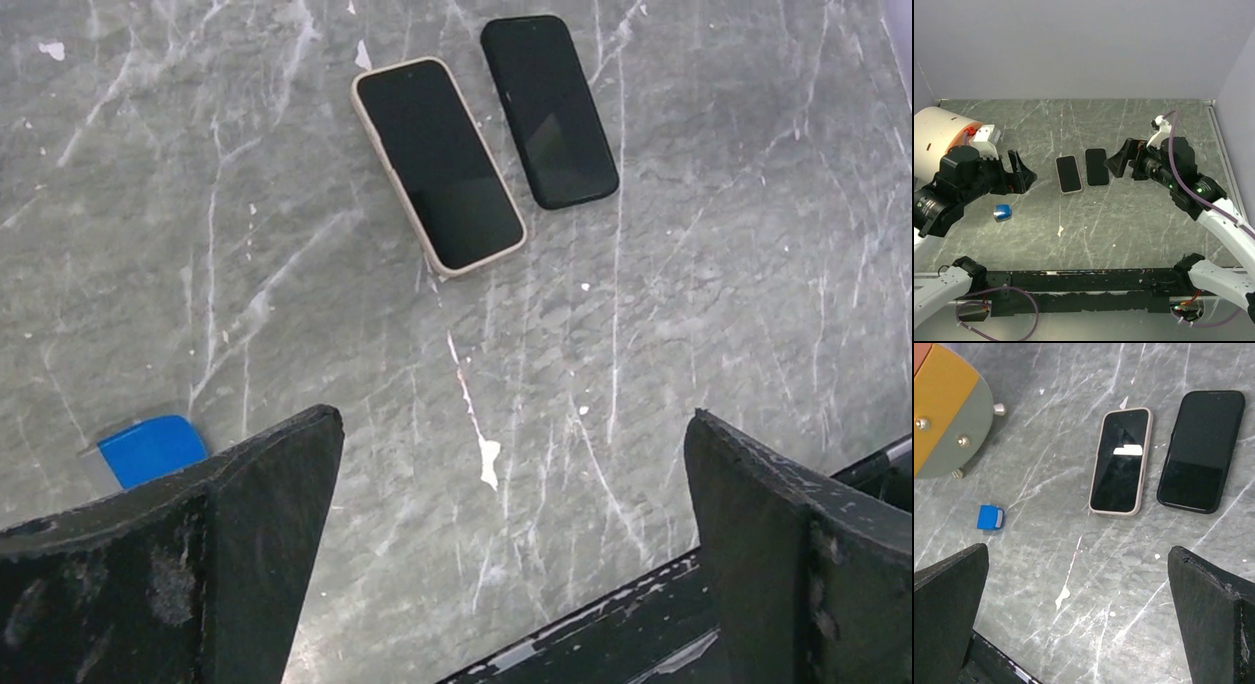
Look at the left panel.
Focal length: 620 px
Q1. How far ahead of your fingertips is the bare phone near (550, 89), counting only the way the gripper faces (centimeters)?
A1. About 37.7 cm, forward only.

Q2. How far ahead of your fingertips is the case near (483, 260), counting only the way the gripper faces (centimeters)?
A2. About 24.2 cm, forward only.

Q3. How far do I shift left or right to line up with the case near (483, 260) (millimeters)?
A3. It comes to 33 mm left.

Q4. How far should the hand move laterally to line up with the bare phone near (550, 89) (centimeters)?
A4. Just about 1.4 cm right.

